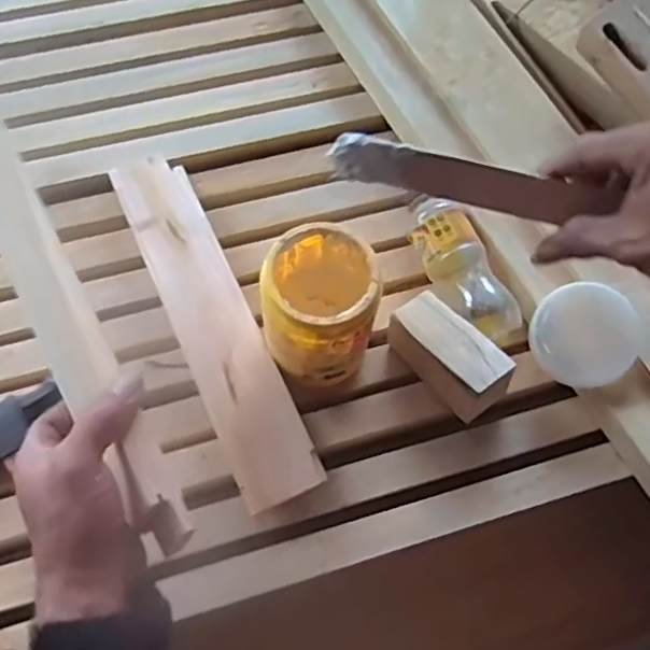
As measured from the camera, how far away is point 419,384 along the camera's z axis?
625 mm

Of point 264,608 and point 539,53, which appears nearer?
point 264,608

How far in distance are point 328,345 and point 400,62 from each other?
1.160ft

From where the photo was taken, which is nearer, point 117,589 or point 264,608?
point 117,589

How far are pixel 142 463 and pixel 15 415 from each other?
0.777 ft

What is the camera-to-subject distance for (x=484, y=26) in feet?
2.395

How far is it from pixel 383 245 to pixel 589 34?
282mm

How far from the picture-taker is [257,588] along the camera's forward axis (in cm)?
57.1

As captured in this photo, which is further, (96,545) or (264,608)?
(264,608)

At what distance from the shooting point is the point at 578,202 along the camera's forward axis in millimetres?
420

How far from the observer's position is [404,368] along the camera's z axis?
25.14 inches

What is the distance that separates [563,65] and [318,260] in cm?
37.2

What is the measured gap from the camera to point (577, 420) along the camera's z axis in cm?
61.8

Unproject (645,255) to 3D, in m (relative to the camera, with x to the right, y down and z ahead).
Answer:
(0.176, -0.038, 0.377)

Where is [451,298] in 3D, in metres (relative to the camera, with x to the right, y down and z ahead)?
(0.118, -0.025, 0.639)

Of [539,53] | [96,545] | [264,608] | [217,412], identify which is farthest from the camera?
[539,53]

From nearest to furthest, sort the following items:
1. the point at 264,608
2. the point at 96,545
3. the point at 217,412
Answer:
the point at 96,545 → the point at 217,412 → the point at 264,608

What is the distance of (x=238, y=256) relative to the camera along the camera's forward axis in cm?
65.5

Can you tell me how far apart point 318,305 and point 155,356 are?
16.4 cm

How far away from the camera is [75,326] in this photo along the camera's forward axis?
437 mm

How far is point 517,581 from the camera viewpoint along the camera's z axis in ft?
2.266

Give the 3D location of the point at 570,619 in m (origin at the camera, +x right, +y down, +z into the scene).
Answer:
(0.247, 0.295, 0.687)

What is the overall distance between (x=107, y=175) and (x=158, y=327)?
16.6 cm
